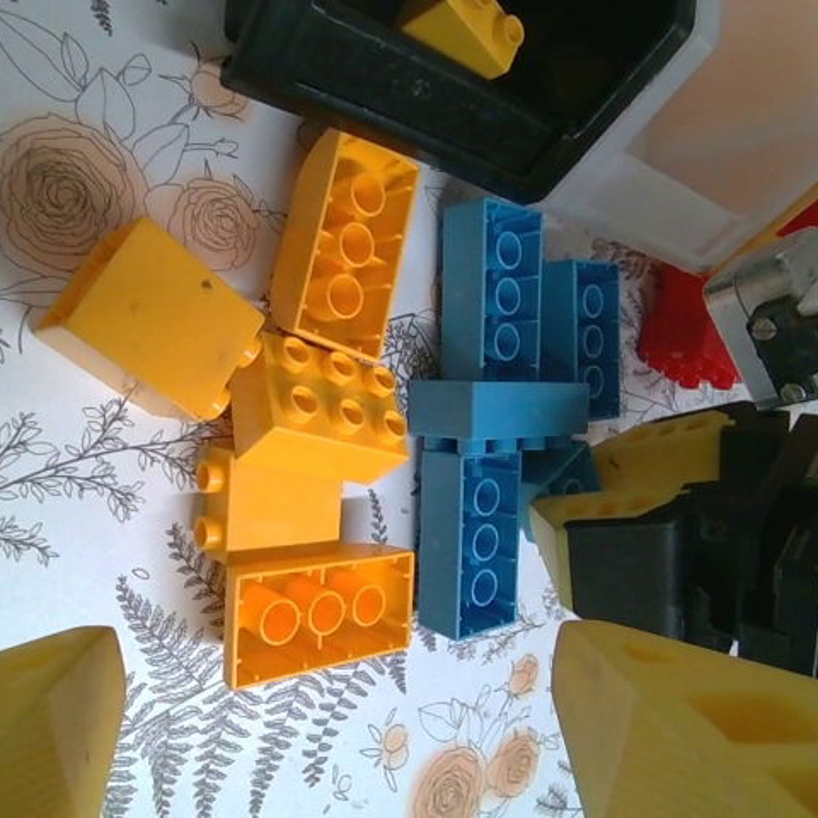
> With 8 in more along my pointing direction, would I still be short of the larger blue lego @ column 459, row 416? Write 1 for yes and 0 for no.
0
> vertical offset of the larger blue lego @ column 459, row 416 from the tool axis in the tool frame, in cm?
down by 2.5
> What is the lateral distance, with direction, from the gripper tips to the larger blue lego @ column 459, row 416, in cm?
right by 4.1
